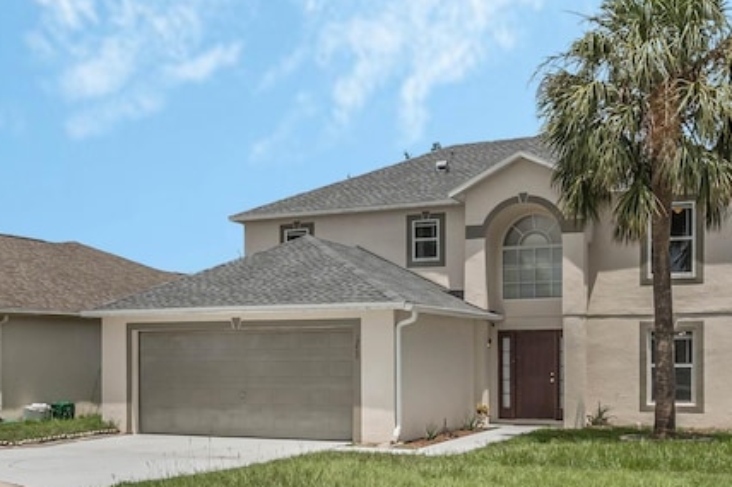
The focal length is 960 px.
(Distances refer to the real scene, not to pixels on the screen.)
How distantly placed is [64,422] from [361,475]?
10986 mm

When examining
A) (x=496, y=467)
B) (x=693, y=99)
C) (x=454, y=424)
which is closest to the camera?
(x=496, y=467)

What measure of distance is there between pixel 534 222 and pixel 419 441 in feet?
21.8

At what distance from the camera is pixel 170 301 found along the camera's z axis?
21016 millimetres

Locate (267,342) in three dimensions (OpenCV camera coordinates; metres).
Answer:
(-2.05, 2.07, 20.19)

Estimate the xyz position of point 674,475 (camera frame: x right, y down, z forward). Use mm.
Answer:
(4264, 3213, 13109)

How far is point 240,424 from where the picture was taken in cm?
2031

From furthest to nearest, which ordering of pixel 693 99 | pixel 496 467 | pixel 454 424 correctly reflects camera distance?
pixel 454 424
pixel 693 99
pixel 496 467

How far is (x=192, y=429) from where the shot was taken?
20.8m

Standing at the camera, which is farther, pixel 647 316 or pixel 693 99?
pixel 647 316

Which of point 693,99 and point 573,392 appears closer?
point 693,99

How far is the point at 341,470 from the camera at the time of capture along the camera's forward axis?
44.0ft

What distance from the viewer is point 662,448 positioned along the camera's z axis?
16.2 m

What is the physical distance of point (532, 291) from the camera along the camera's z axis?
2299 cm

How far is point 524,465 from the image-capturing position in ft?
47.6

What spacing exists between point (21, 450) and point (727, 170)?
14200 millimetres

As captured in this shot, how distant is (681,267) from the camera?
21725mm

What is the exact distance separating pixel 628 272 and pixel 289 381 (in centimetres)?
828

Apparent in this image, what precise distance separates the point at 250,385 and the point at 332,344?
7.09 feet

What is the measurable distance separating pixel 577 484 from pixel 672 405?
742 centimetres

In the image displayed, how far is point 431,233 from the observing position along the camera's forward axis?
24.1 metres

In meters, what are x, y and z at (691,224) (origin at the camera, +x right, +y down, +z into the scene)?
(7.47, -0.43, 21.63)

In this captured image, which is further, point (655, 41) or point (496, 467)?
point (655, 41)
